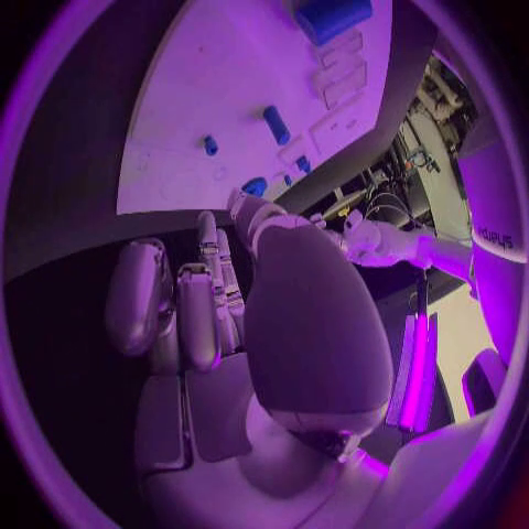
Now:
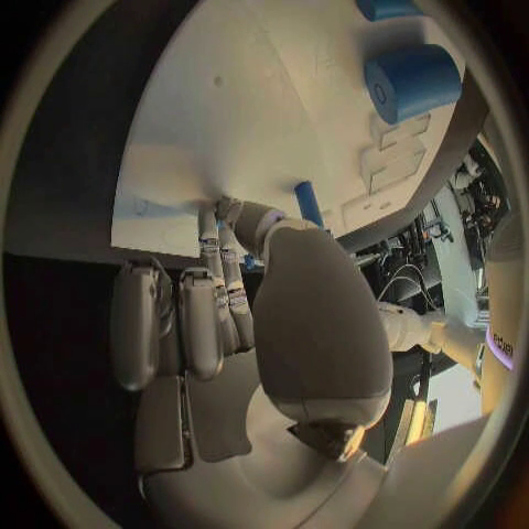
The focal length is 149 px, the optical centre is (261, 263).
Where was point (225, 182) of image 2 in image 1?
[211, 126]
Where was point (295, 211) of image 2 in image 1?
[270, 139]
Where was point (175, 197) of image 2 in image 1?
[173, 144]
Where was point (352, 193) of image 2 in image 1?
[315, 115]
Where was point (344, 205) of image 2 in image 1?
[312, 128]
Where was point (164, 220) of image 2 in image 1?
[163, 171]
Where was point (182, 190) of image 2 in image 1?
[178, 136]
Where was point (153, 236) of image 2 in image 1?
[154, 193]
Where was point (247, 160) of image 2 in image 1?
[224, 100]
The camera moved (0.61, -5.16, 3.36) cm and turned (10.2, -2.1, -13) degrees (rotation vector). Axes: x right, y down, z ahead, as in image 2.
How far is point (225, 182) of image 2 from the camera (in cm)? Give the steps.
Same point in image 1: (211, 126)
Lens distortion: too large to triangulate
Estimated depth ≈ 11.4 cm
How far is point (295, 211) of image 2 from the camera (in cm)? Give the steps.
Same point in image 1: (270, 139)
Lens distortion: too large to triangulate
Estimated depth ≈ 18.1 cm
